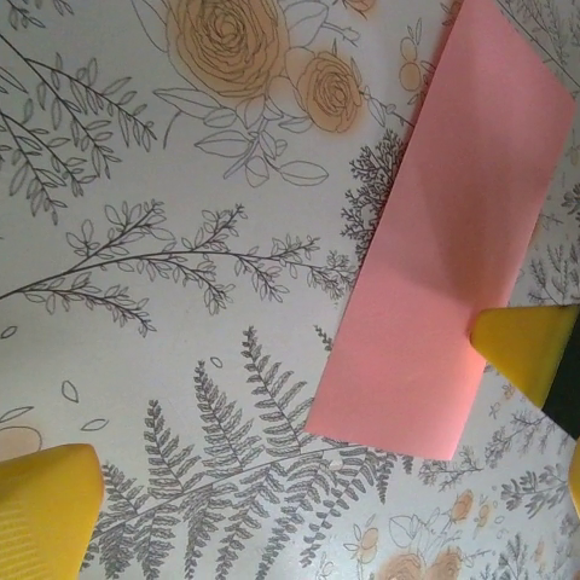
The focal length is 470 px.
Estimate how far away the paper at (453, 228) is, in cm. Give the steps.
Physical size ≈ 20.8 cm
Edges: (376, 446), (521, 37)
Size in pixels = sqrt((521 - 376)^2 + (446 - 37)^2) = 434 px
Distance = focal length * physical size / size in pixels = 470 * 20.8 / 434 = 22.5 cm
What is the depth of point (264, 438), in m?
0.17
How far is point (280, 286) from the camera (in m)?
0.16
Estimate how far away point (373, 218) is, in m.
0.19
